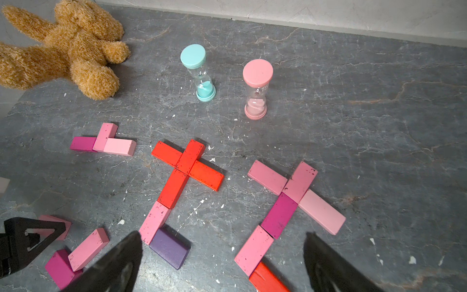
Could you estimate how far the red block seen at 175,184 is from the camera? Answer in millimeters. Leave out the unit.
290
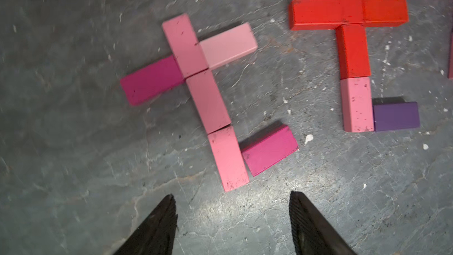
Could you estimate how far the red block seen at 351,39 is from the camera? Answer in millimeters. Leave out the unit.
221
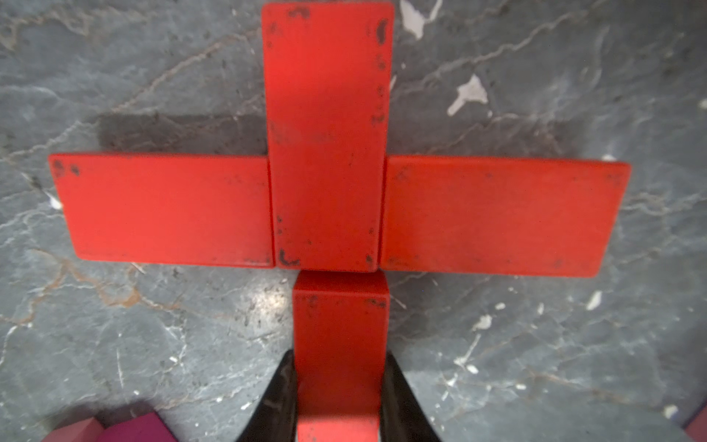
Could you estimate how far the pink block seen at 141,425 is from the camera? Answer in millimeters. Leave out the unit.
109
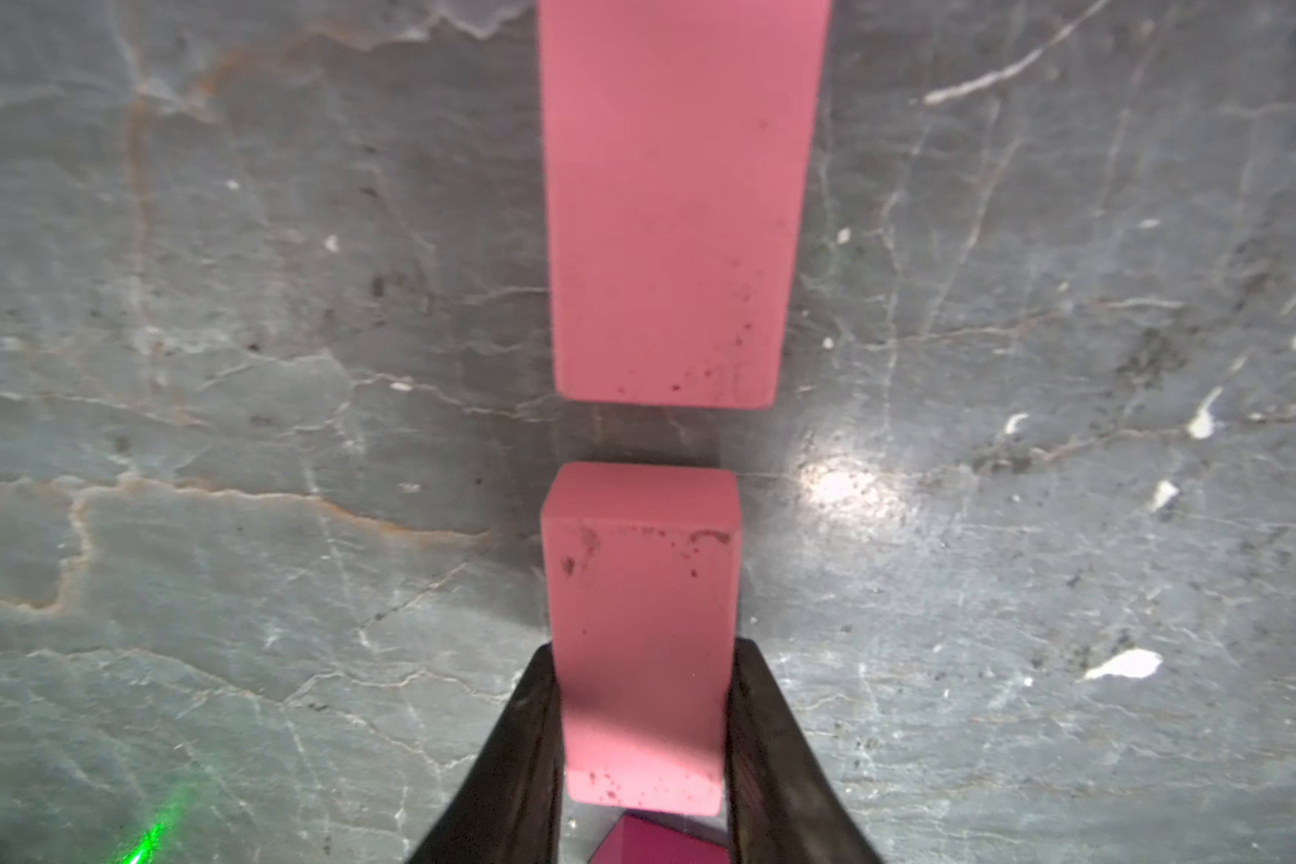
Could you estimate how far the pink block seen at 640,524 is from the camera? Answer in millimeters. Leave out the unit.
69
